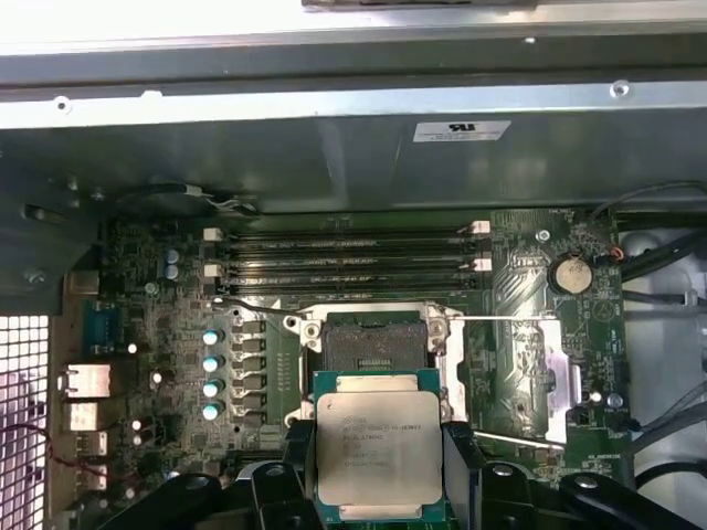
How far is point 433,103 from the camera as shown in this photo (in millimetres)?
108

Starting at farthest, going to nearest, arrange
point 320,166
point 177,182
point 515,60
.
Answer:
1. point 177,182
2. point 320,166
3. point 515,60

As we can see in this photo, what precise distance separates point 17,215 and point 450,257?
0.666 ft

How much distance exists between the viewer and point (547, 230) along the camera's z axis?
0.831ft

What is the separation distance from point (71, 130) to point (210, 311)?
15.3 cm

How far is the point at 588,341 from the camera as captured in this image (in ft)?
0.814

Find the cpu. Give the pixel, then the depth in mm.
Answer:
(380, 441), 151 mm

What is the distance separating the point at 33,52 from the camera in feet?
0.357

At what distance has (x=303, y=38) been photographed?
0.352 feet

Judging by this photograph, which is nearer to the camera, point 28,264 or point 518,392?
point 28,264

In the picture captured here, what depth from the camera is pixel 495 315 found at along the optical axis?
0.250 metres

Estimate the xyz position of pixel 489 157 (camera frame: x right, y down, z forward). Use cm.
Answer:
(5.5, -4.5, 17.4)

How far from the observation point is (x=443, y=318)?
24.4cm

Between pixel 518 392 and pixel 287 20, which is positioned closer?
pixel 287 20

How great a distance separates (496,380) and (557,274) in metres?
0.069

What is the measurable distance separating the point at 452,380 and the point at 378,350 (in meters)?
0.043

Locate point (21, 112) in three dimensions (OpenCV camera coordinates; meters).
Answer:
(-0.083, -0.040, 0.110)

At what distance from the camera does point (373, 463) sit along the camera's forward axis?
15.0 centimetres
